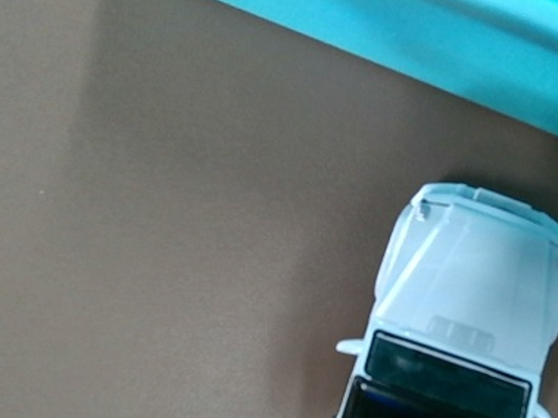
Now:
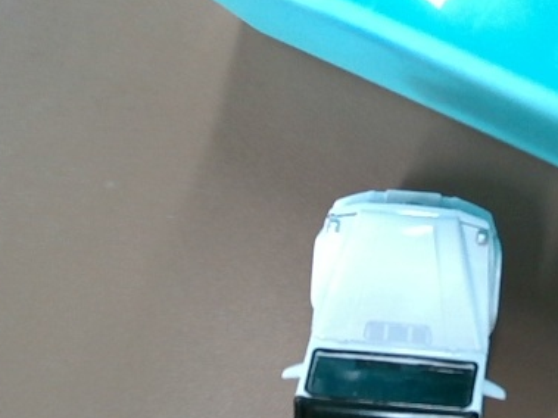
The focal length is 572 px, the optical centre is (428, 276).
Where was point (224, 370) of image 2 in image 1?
[120, 369]
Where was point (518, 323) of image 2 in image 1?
hidden
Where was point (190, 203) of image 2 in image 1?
[65, 177]
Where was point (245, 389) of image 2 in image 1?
[146, 390]
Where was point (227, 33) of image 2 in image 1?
out of view
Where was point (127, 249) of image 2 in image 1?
out of view
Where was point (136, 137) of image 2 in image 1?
out of view
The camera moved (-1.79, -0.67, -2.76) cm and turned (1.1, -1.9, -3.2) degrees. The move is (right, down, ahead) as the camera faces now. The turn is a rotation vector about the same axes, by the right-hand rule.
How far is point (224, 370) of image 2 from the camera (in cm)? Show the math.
Match in image 1: (120, 369)
Lens distortion: small
Without the rotation = (120, 369) rotated by (-1.1, 1.9, 3.2) degrees = (138, 362)
Shift in x = 138 − 224 = -86 px
Pixels from centre = 138 − 428 = -290 px
Depth = (focal length × move right − pixels from centre × move ahead) ÷ shift = (572 × (-1.79) − (-290) × (-2.76)) ÷ (-86) = (-1023.88 − 800.4) ÷ (-86) = -1824.28 ÷ (-86) = 21.2 cm
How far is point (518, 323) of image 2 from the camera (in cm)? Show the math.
Match in image 1: hidden, so can't triangulate
Depth by eye ≈ 20.1 cm
